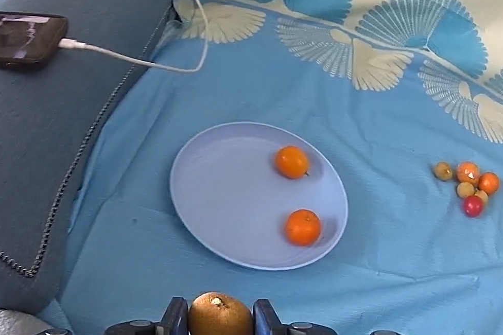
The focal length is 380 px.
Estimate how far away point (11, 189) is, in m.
0.259
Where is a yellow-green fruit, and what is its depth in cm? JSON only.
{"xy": [220, 322], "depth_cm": 12.8}
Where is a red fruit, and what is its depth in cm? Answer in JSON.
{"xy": [471, 206], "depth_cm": 44.2}
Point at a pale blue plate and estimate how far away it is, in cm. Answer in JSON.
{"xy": [231, 199], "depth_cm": 40.6}
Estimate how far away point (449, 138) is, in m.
0.532
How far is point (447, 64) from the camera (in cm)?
58.4
